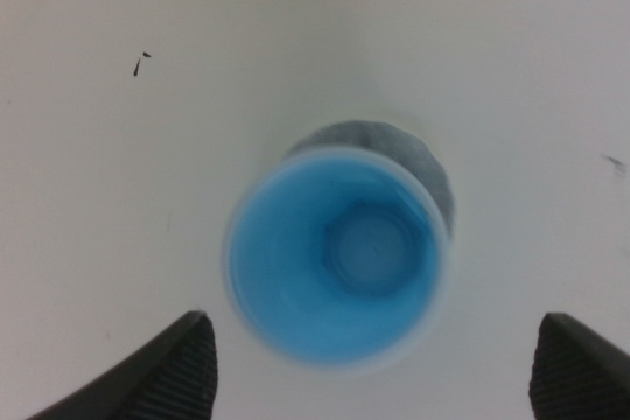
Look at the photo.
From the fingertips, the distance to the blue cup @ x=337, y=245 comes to 12 cm.
